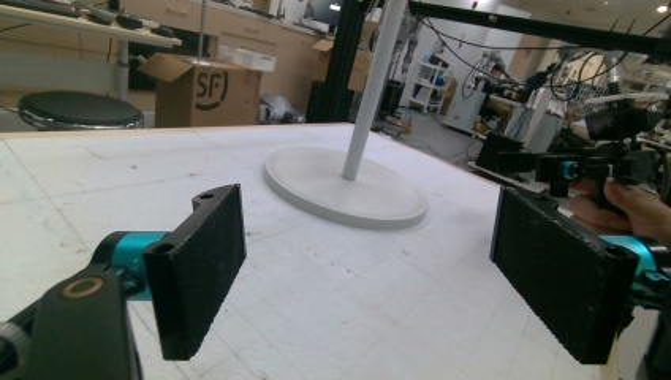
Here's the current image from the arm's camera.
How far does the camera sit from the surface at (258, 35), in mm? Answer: The depth is 2834 mm.
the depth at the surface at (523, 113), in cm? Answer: Maybe 330.9 cm.
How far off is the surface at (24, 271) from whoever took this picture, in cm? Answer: Roughly 19.8 cm from the viewpoint.
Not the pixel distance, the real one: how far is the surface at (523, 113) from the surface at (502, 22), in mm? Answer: I get 2617 mm.
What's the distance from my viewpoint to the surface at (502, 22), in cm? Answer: It's 105.0 cm away.
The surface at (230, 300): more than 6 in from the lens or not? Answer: Yes
